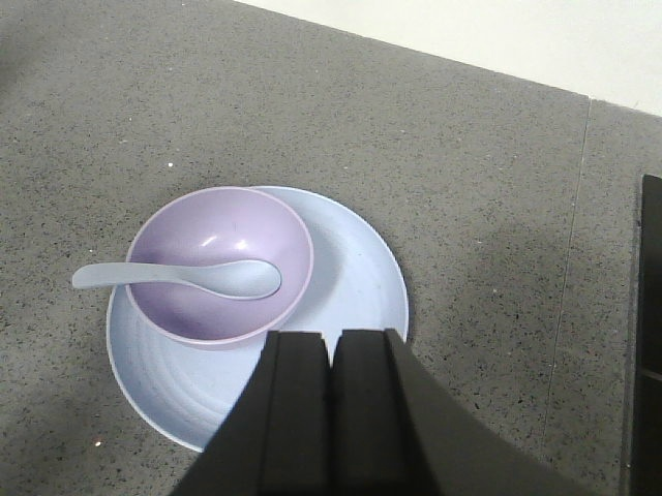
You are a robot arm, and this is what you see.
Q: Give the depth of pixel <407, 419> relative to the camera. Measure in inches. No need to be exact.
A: 3 inches.
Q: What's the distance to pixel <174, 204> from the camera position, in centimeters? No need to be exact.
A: 39 centimeters.
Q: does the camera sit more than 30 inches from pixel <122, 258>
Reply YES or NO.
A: NO.
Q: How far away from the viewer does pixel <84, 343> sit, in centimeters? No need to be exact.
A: 38 centimeters.
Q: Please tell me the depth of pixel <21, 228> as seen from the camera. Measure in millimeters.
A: 439 millimeters.
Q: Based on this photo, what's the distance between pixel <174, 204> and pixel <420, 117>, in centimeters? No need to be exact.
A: 28 centimeters.
